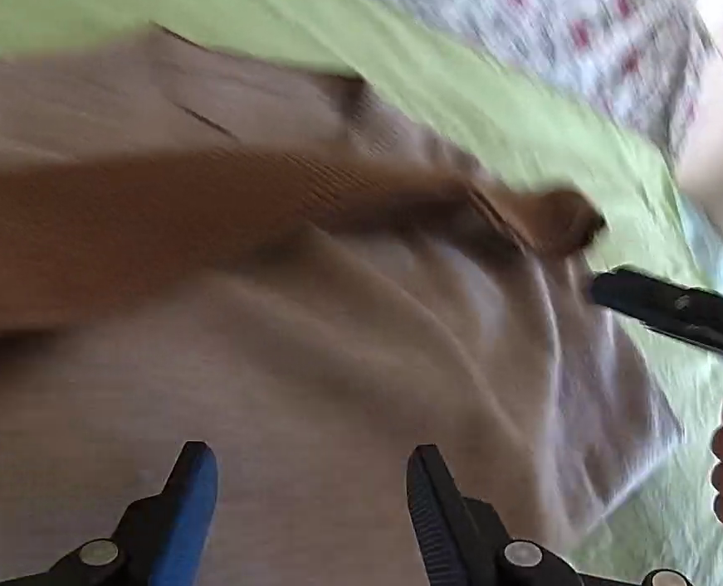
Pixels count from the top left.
I want to know how far the spot at (637, 169) is from the camera. I need it in millimetres. Just the number.
701
how far between the spot at (720, 365) and the spot at (197, 467)
I need it in millimetres. Just the number.
642
In terms of depth, which comes first from the camera: the spot at (46, 57) or the spot at (197, 467)?
spot at (197, 467)
What's the distance from my viewpoint to the spot at (398, 90) (millimetres)? Just the number.
390
Need the farther of the spot at (720, 365) and the spot at (246, 346) from the camera.
spot at (720, 365)
